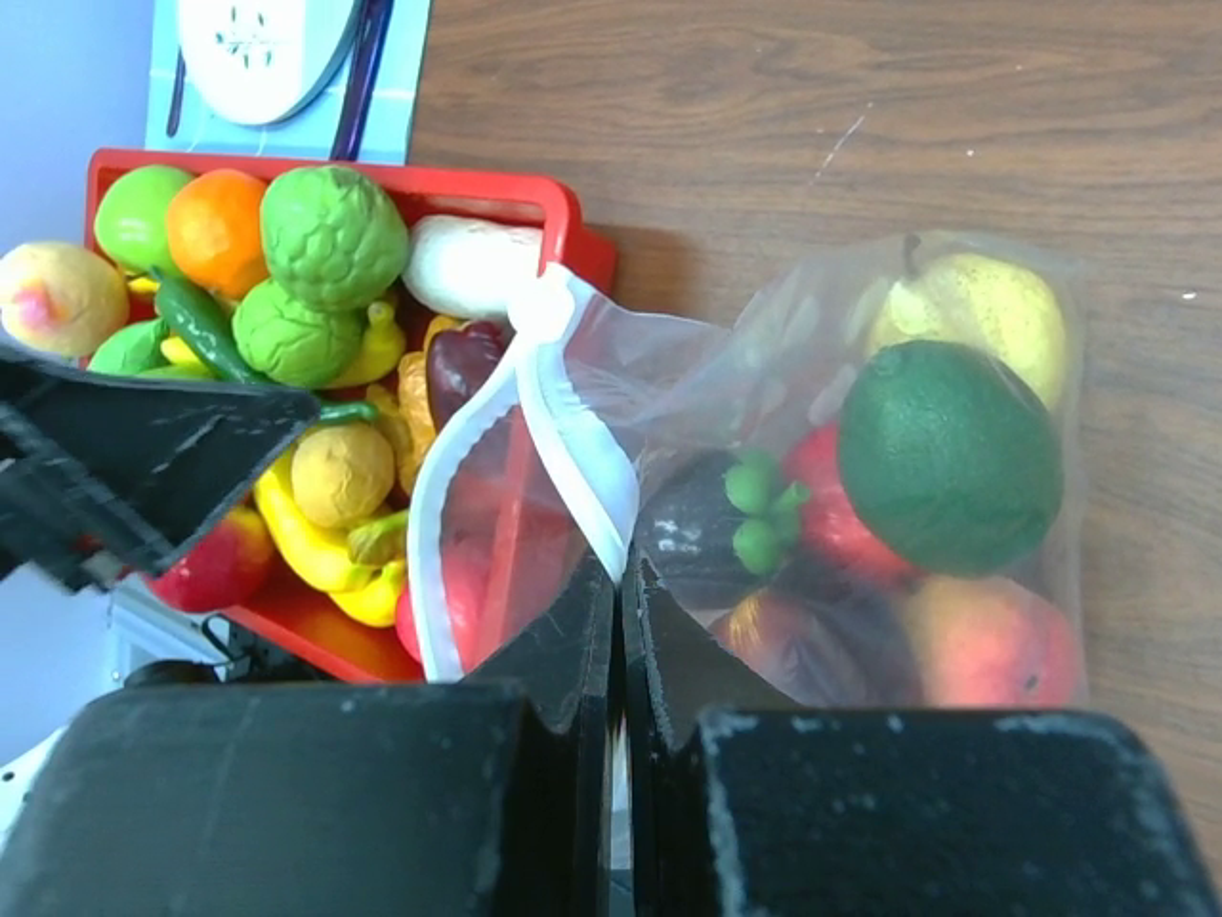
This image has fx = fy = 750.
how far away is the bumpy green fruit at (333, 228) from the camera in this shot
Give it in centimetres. ~36.4 cm
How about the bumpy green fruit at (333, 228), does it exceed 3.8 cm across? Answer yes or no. yes
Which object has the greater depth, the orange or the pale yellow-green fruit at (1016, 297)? the orange
